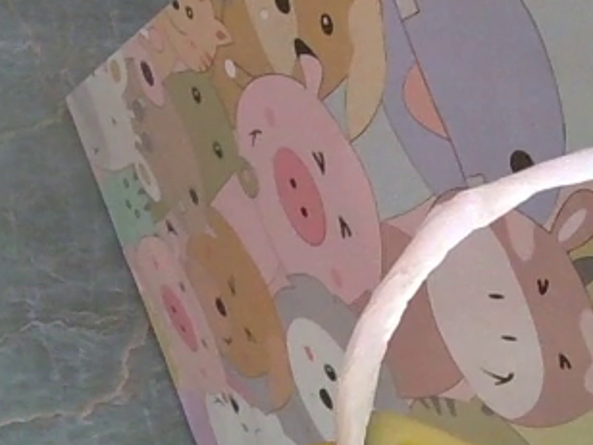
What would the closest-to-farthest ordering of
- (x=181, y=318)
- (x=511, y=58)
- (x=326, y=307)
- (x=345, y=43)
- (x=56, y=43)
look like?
(x=511, y=58), (x=345, y=43), (x=326, y=307), (x=181, y=318), (x=56, y=43)

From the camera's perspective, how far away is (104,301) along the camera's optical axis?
0.33 m

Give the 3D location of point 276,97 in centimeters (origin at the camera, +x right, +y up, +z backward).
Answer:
(-0.5, 3.4, -20.2)

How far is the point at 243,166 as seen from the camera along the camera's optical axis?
0.23m

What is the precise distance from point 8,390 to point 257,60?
7.18 inches

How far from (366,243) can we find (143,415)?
18.3 cm

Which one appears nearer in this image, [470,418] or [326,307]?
[470,418]

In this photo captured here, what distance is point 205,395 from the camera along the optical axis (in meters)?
0.32

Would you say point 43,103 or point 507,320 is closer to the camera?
point 507,320

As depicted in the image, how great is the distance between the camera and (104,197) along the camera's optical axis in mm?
327

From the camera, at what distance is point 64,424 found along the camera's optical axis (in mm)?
317

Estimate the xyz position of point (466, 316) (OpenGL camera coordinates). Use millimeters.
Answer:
(38, -21, -167)

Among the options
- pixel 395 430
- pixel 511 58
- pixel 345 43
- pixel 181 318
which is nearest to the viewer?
pixel 395 430

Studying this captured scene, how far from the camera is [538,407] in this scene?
16.3 cm

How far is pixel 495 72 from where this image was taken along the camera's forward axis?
144 millimetres

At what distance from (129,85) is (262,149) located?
78 mm

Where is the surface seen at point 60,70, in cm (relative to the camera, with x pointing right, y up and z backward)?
(-10.1, 6.6, -32.9)

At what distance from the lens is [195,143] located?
248 millimetres

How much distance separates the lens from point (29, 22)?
324mm

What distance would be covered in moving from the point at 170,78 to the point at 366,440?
184mm

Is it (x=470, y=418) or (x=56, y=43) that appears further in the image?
(x=56, y=43)

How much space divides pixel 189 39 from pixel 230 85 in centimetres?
2.3

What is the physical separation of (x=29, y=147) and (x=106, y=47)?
0.189ft
